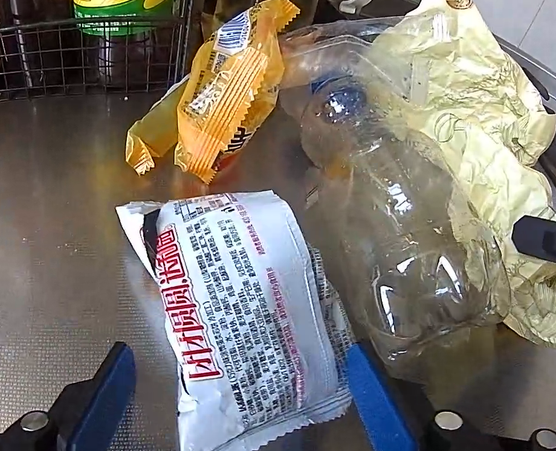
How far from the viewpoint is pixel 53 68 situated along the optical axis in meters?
0.18

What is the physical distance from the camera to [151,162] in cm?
16.5

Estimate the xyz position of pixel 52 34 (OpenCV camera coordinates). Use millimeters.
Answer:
(-126, -114, 165)

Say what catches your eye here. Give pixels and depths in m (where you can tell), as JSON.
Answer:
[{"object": "white snack packet", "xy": [243, 311], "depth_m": 0.099}, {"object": "clear bottle", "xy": [400, 238]}]

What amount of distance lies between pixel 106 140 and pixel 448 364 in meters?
0.20

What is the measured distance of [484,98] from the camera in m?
0.21

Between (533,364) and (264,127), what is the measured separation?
0.21 meters

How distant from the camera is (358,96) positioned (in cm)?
16.3

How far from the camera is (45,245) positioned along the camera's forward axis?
0.13 metres

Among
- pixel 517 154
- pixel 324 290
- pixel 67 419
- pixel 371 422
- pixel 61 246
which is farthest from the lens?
pixel 517 154

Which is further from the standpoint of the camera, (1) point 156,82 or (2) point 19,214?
(1) point 156,82

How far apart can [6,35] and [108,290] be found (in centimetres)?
16.3

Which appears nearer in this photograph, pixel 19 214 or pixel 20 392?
pixel 20 392

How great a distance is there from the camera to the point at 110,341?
0.12m

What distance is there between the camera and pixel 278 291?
0.342 ft

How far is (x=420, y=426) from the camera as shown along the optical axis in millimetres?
69

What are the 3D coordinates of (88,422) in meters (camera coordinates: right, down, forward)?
(-0.039, 0.041, 0.063)

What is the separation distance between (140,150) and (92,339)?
0.09 meters
